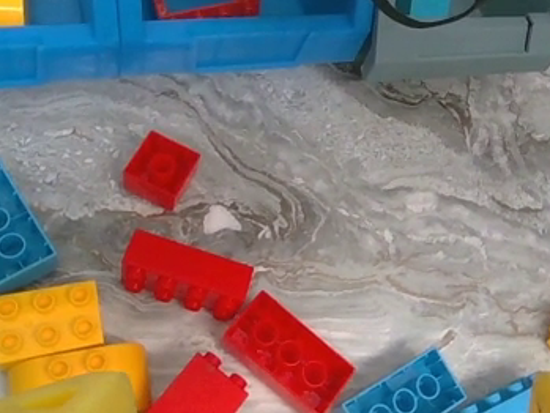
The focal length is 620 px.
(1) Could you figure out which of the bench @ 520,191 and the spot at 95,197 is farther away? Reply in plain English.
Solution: For the bench @ 520,191 versus the spot at 95,197, the deeper object is the bench @ 520,191.
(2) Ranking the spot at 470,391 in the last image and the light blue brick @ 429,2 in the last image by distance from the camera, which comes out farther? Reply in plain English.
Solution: Ranking the spot at 470,391 in the last image and the light blue brick @ 429,2 in the last image by depth, the farther comes out as the light blue brick @ 429,2 in the last image.
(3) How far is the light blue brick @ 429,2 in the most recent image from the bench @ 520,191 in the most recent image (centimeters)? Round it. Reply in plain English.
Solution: The real-world distance between the light blue brick @ 429,2 in the most recent image and the bench @ 520,191 in the most recent image is approximately 15cm.
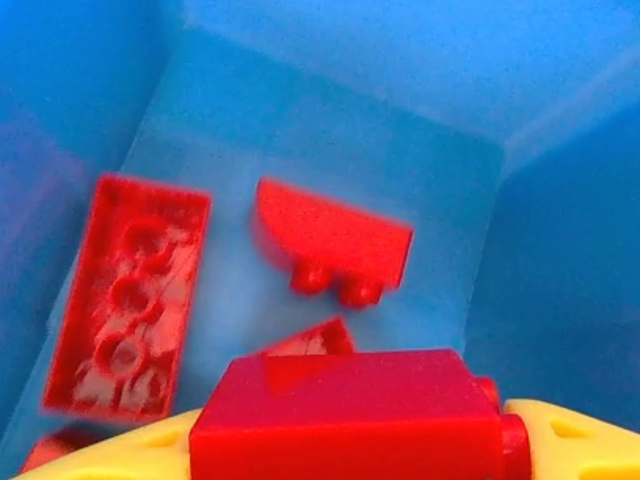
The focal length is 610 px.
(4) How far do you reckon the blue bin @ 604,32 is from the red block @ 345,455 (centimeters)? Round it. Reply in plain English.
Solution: Taking depth into account, the blue bin @ 604,32 and the red block @ 345,455 are 13cm apart.
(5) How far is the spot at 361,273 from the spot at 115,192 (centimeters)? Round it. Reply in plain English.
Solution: The direct distance between the spot at 361,273 and the spot at 115,192 works out to 7cm.
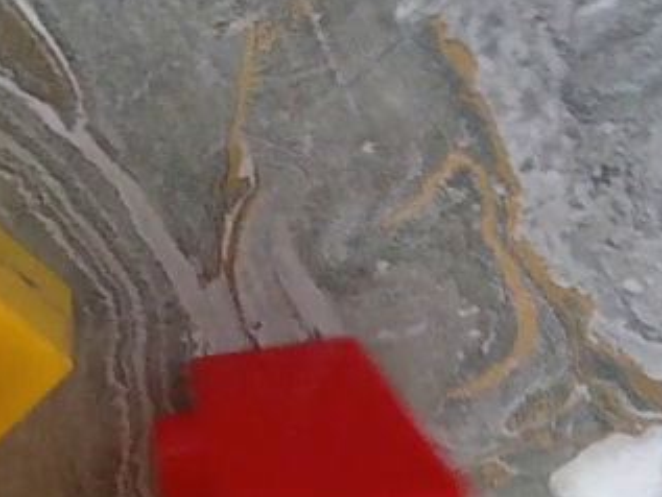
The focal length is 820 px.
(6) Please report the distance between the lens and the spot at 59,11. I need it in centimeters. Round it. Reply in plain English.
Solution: The spot at 59,11 lies at roughly 7cm from the camera.
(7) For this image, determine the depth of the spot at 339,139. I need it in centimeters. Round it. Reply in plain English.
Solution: In camera coordinates, the spot at 339,139 has a depth of 9cm.
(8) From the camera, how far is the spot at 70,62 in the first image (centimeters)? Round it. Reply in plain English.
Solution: Measured from the camera, the spot at 70,62 in the first image is 34cm away.
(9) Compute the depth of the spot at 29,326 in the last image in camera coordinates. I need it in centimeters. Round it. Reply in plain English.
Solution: The distance from the camera to the spot at 29,326 in the last image is 6cm.
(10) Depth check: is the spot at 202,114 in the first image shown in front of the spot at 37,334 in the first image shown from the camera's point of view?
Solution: No.
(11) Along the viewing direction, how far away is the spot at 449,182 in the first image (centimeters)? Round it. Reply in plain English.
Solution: The spot at 449,182 in the first image lies at roughly 41cm from the camera.
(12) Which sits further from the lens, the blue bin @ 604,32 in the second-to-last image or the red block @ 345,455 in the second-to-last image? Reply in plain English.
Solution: Seen from the camera, of the red block @ 345,455 in the second-to-last image and the blue bin @ 604,32 in the second-to-last image the further one is the blue bin.
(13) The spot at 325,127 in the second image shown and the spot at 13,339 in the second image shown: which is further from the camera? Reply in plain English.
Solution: Of the spot at 325,127 in the second image shown and the spot at 13,339 in the second image shown, the one farther from the camera is the spot at 325,127 in the second image shown.
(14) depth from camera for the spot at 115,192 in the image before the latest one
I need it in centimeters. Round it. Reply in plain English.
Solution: The depth of the spot at 115,192 in the image before the latest one is 18cm.
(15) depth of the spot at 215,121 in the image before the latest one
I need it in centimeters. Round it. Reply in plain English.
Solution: The depth of the spot at 215,121 in the image before the latest one is 21cm.
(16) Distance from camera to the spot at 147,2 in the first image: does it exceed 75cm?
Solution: No.
